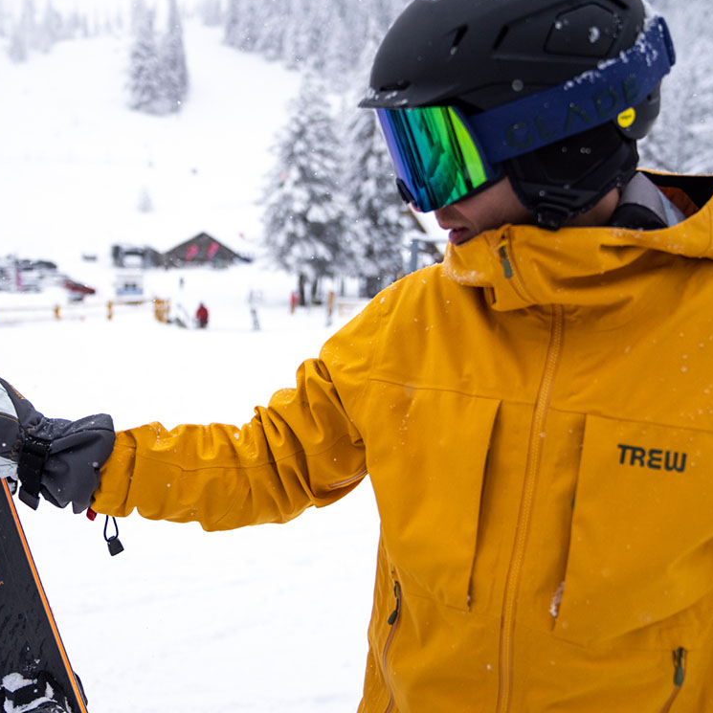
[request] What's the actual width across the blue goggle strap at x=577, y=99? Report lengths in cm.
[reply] 4.9
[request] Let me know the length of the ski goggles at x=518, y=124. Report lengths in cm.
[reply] 29.5
